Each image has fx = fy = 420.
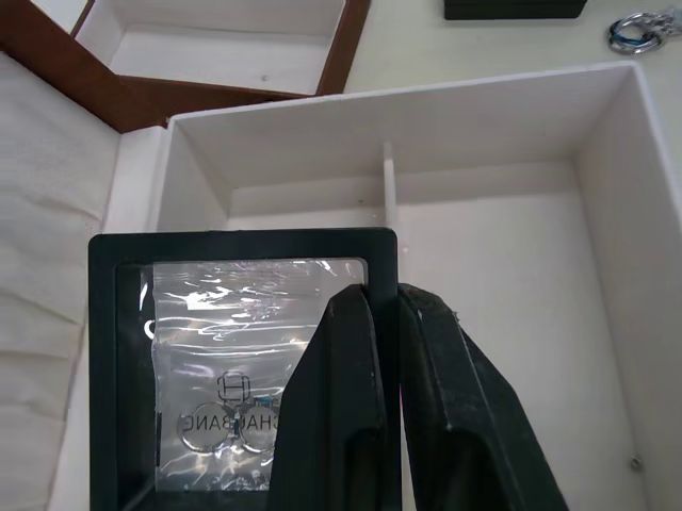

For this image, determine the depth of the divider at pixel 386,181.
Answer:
about 16.1 cm
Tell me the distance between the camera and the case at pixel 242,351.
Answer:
about 10.3 cm
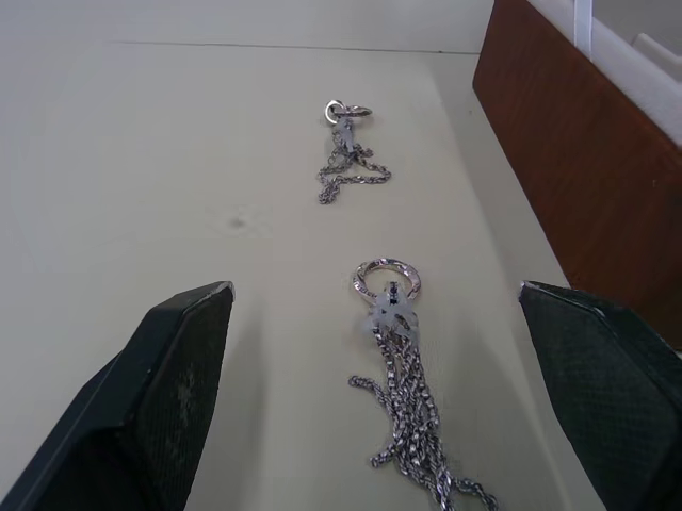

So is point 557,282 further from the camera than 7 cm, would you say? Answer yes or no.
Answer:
yes
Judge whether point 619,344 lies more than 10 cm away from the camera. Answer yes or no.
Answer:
no
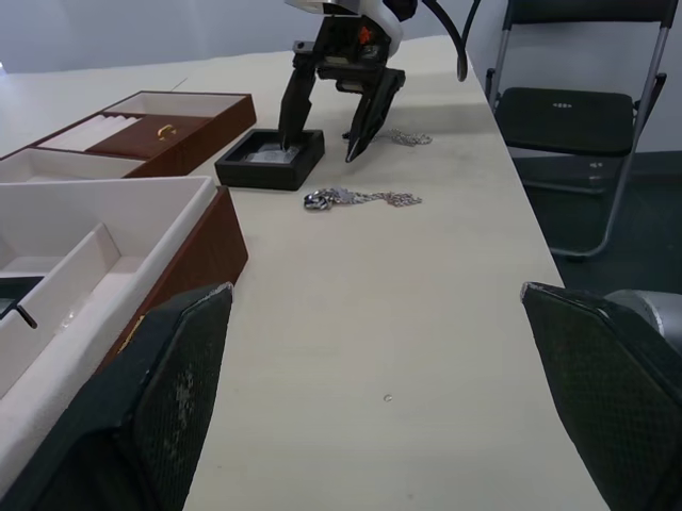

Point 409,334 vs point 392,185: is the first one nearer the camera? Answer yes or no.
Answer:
yes
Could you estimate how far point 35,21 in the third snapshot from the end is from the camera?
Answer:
about 12.2 cm
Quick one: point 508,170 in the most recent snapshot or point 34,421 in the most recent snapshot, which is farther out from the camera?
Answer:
point 508,170 in the most recent snapshot
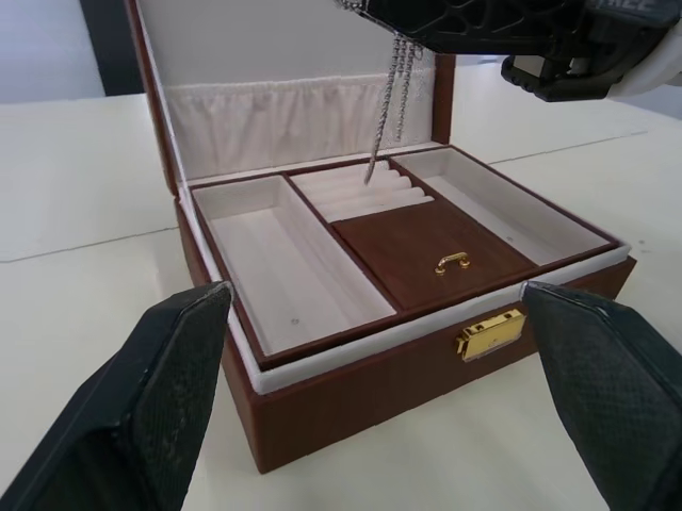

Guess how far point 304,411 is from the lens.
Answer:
about 16.3 cm
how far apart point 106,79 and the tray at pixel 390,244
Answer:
about 76.3 cm
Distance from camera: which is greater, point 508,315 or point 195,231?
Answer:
point 195,231
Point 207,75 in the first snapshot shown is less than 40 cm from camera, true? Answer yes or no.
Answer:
yes
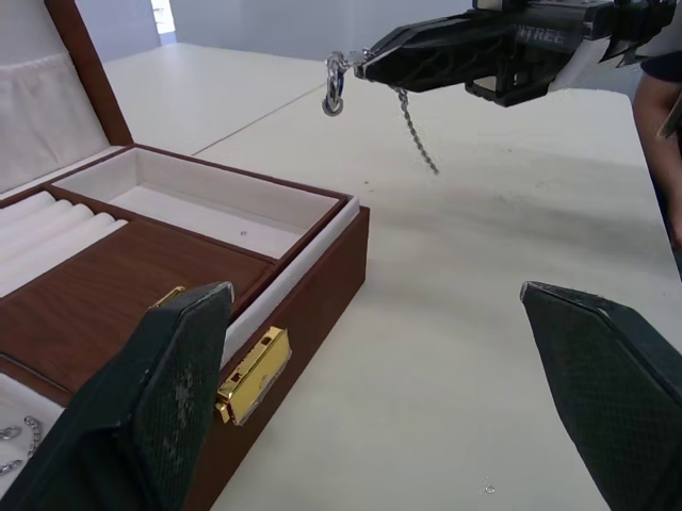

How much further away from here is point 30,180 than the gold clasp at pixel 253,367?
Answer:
about 9.9 cm
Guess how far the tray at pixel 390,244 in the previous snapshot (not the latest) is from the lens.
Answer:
about 21.9 cm
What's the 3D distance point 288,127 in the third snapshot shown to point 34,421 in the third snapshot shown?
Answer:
about 26.8 cm
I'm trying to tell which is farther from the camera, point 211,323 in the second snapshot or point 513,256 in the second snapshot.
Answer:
point 513,256 in the second snapshot
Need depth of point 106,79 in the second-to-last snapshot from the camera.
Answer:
about 75.1 cm
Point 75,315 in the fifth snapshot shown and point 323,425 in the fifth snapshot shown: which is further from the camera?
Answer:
point 323,425 in the fifth snapshot shown
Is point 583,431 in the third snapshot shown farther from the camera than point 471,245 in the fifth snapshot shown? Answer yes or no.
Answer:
no
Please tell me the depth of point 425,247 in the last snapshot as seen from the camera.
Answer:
about 27.8 cm
